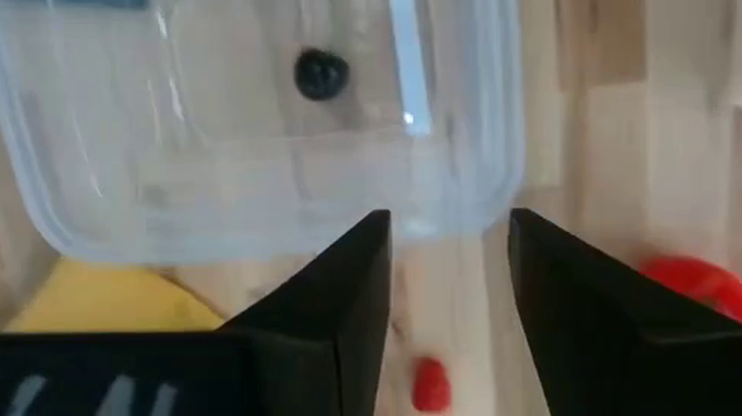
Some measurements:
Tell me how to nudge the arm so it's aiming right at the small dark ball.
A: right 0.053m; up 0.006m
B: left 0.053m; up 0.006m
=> B
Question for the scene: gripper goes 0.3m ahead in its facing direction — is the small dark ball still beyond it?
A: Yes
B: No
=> B
